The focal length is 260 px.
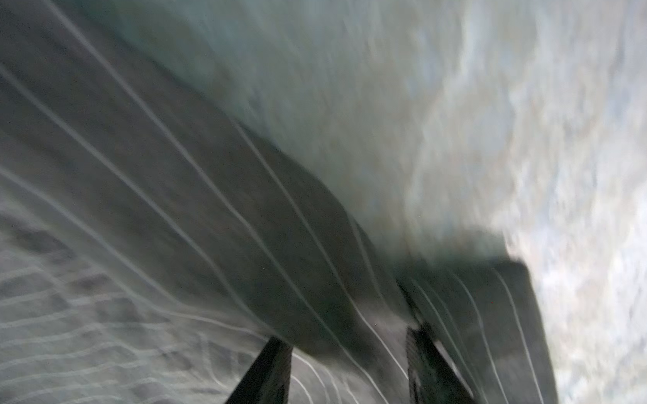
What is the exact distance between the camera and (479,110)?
0.243 ft

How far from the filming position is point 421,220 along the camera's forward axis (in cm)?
9.0

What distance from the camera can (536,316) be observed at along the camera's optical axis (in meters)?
0.09

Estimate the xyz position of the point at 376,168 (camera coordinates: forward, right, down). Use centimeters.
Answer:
(8.7, 1.8, -1.1)

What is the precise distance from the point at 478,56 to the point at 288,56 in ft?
0.18

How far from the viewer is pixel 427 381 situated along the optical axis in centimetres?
7.1

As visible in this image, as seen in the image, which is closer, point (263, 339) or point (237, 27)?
point (237, 27)

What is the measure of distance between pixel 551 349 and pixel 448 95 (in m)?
0.10

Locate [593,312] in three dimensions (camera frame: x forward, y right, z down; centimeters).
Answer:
(8.9, 10.0, 3.8)

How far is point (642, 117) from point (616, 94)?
0.01m

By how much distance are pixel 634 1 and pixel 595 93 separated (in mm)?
21

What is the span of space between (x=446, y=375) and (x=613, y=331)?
0.08 meters

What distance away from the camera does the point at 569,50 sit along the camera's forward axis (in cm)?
6.4

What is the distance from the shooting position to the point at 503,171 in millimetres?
79

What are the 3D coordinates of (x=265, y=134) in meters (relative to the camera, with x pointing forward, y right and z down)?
(0.091, -0.020, -0.022)

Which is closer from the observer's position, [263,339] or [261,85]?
[261,85]

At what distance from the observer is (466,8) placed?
6.6cm

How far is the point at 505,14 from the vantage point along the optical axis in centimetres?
6.5

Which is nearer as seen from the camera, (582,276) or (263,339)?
(582,276)

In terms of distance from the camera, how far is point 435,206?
0.287ft

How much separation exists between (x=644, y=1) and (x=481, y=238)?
0.07 m
